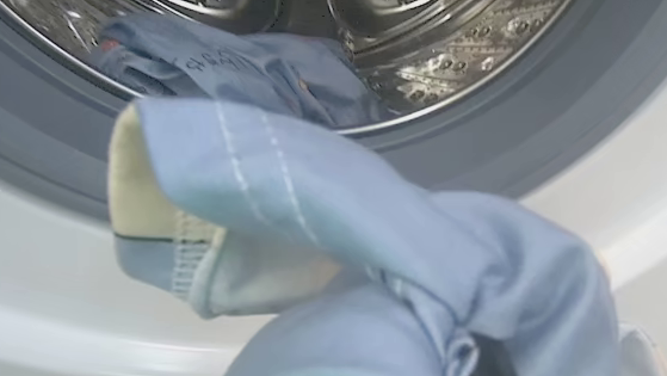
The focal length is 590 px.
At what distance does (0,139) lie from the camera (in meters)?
0.226

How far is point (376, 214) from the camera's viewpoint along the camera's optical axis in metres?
0.085

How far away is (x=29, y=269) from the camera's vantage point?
26.5 cm

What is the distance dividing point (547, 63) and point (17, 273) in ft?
0.812

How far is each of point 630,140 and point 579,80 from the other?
0.040 meters

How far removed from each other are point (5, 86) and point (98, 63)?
0.086m

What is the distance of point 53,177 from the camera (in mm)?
239

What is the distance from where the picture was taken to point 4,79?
232 mm

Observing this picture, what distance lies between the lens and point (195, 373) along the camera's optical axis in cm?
30.0

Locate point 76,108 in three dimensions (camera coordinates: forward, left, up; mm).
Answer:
(259, 101, 31)

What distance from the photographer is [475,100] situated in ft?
0.965

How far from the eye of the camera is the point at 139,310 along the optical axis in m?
0.289

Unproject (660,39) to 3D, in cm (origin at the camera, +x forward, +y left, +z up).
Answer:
(21.3, -12.8, 6.0)

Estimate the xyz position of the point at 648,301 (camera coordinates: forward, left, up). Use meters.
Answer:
(0.300, -0.178, -0.065)

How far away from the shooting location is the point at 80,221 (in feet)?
0.834
